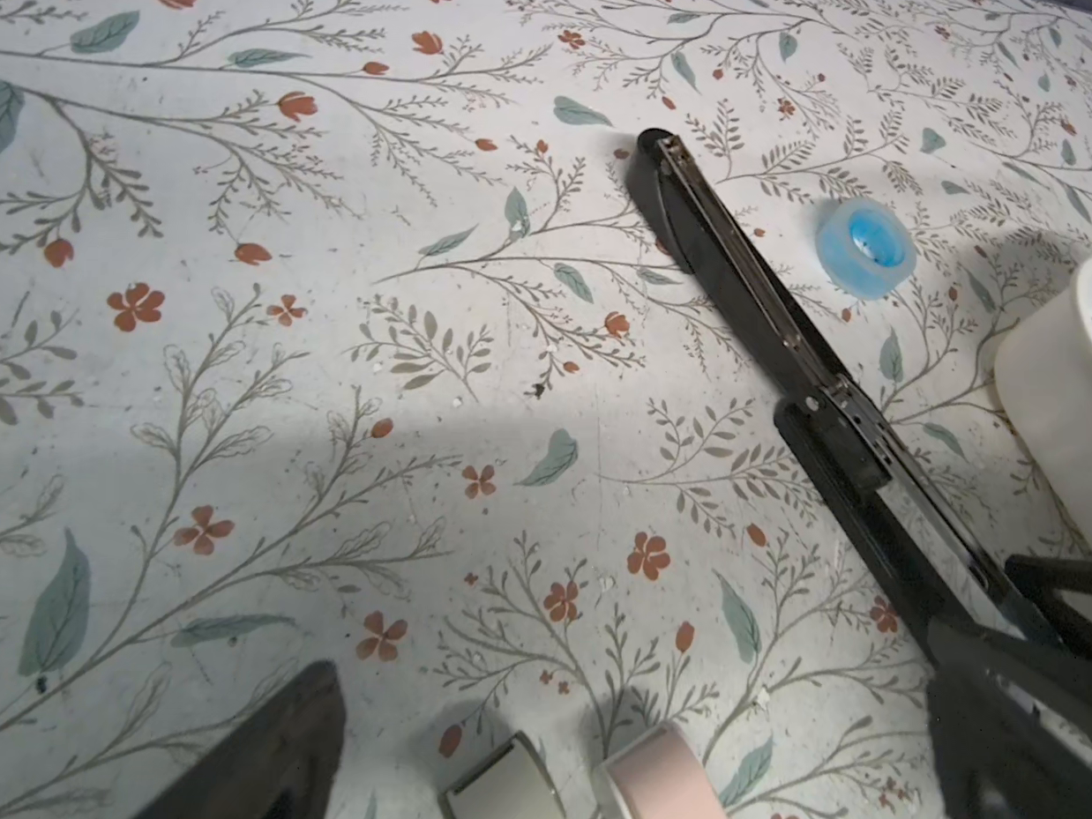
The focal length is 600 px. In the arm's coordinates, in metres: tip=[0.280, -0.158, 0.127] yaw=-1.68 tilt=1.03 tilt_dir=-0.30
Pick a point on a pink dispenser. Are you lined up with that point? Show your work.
Pink dispenser: pixel (672, 795)
Where the gripper would land if lowered straight down: (518, 716)
Offset right in the picture ≈ 0.041 m
Offset up in the picture ≈ -0.019 m
Picture right, in the arm's axes = (cos(yaw), sin(yaw)) = (cos(-1.68), sin(-1.68)) = (-0.109, -0.994)
Picture up, in the arm's axes = (-sin(yaw), cos(yaw)) = (0.994, -0.109)
Move = offset right * picture right + offset up * picture up = 0.041 * (-0.109, -0.994) + (-0.019) * (0.994, -0.109) = (-0.023, -0.039) m
New position = tip + move = (0.280, -0.158) + (-0.023, -0.039) = (0.257, -0.197) m
Length of the move = sqrt((-0.023)^2 + (-0.039)^2) = 0.045 m
Lined up (within 0.02 m)? 0.045 >= 0.02, so no
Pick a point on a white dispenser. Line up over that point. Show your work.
White dispenser: pixel (512, 804)
Where the gripper would land if lowered straight down: (518, 716)
Offset right in the picture ≈ -0.004 m
Offset up in the picture ≈ -0.020 m
Picture right, in the arm's axes = (cos(yaw), sin(yaw)) = (cos(-1.68), sin(-1.68)) = (-0.109, -0.994)
Picture up, in the arm's axes = (-sin(yaw), cos(yaw)) = (0.994, -0.109)
Move = offset right * picture right + offset up * picture up = -0.004 * (-0.109, -0.994) + (-0.020) * (0.994, -0.109) = (-0.019, 0.006) m
New position = tip + move = (0.280, -0.158) + (-0.019, 0.006) = (0.261, -0.152) m
Length of the move = sqrt((-0.019)^2 + 0.006^2) = 0.01992 m
Lined up before moving (within 0.02 m)? 0.01992 < 0.02, so yes
